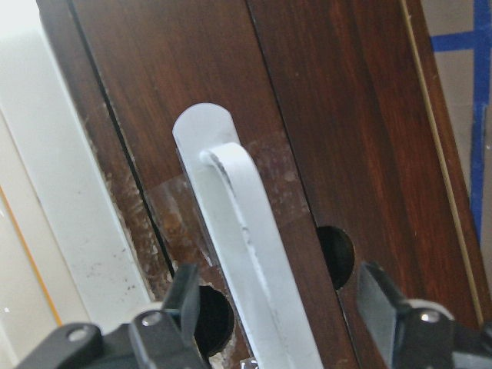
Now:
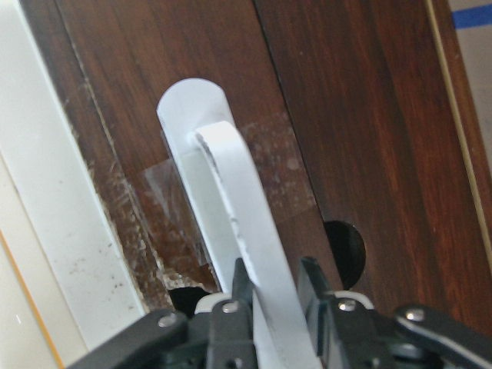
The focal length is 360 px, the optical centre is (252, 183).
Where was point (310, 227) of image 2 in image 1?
[305, 232]
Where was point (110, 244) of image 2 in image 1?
[124, 249]
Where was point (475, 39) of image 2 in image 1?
[450, 62]
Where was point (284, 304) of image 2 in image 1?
[285, 301]
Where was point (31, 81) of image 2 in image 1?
[53, 101]
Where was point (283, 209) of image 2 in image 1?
[280, 216]
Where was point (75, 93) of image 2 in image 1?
[94, 111]
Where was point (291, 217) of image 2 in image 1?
[288, 223]
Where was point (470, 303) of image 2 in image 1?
[448, 299]
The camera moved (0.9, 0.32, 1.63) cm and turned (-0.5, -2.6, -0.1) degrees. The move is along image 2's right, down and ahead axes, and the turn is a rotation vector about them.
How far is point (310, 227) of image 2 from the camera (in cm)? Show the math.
Match in image 1: (305, 232)
Lens distortion: small
Without the rotation = (305, 232) rotated by (0.5, 2.6, 0.1) degrees = (322, 229)
Shift in x = 322 - 310 = 12 px
Pixels from centre = 322 - 252 = 70 px
Depth = (focal length * move right - pixels from centre * move ahead) / shift = (360 * 0.9 - 70 * 1.63) / 12 = (324 - 114.1) / 12 = 209.9 / 12 = 17.5 cm
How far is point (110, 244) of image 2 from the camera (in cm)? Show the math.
Match in image 1: (124, 249)
Lens distortion: small
Without the rotation = (124, 249) rotated by (0.5, 2.6, 0.1) degrees = (142, 245)
Shift in x = 142 - 110 = 32 px
Pixels from centre = 142 - 252 = -110 px
Depth = (focal length * move right - pixels from centre * move ahead) / shift = (360 * 0.9 - (-110) * 1.63) / 32 = (324 - (-179.3)) / 32 = 503.3 / 32 = 15.7 cm
